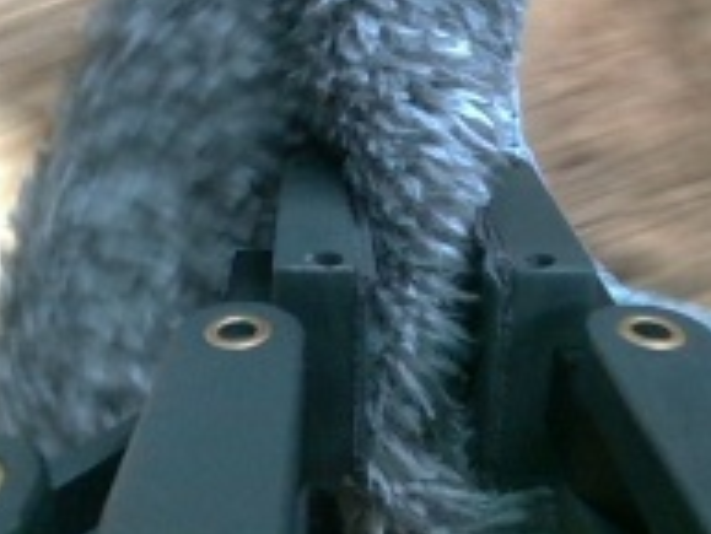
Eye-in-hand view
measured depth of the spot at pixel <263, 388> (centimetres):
7
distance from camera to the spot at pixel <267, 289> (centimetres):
9
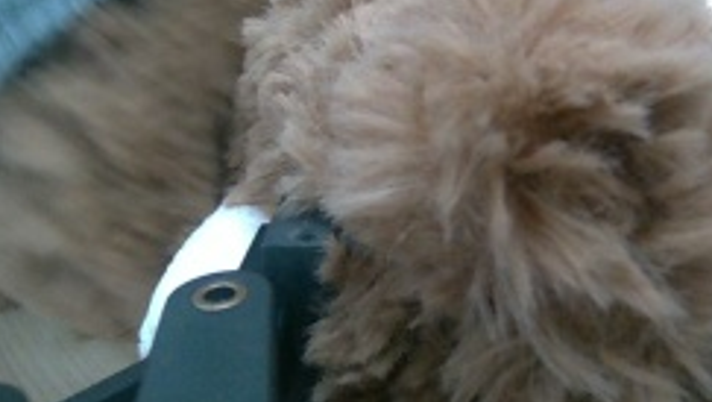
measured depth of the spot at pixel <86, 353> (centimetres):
21
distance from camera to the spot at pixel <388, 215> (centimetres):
7
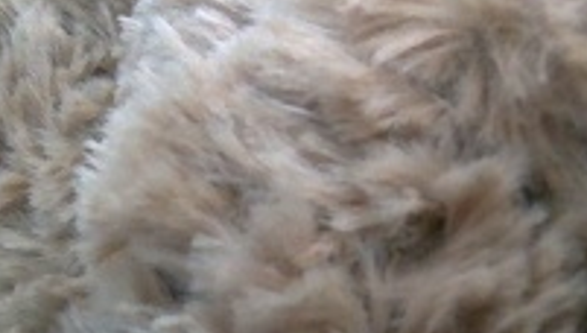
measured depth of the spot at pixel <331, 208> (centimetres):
6
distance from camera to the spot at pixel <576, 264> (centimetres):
6
